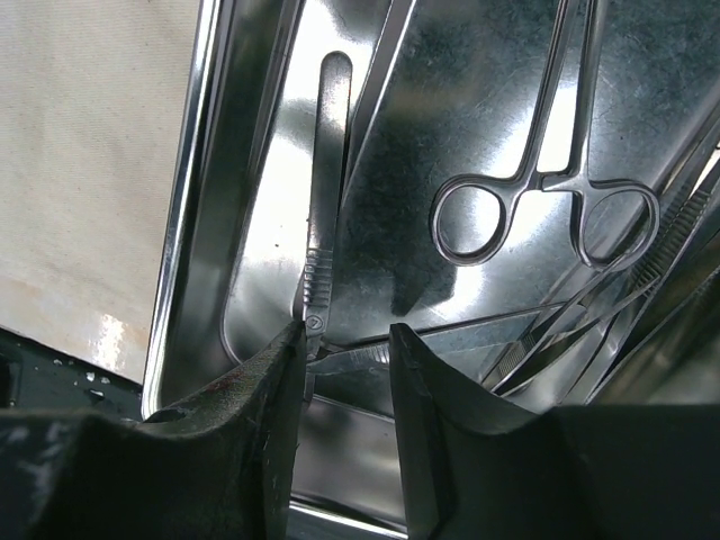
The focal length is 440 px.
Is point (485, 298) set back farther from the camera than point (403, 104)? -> Yes
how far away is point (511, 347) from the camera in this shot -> Approximately 15.9 centimetres
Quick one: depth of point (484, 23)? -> Approximately 11.4 centimetres
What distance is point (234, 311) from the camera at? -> Approximately 16.3 centimetres
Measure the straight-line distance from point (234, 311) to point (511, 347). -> Approximately 10.2 centimetres
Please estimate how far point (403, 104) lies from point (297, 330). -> Approximately 7.4 centimetres
